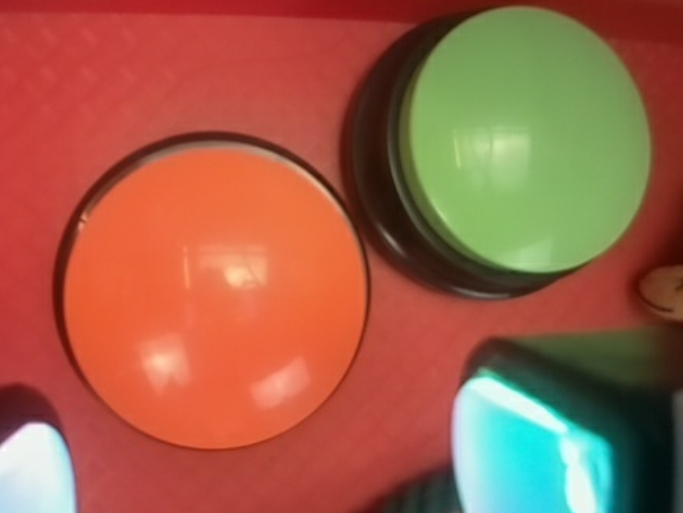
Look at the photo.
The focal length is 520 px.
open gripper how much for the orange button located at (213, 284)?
About 70 millimeters.
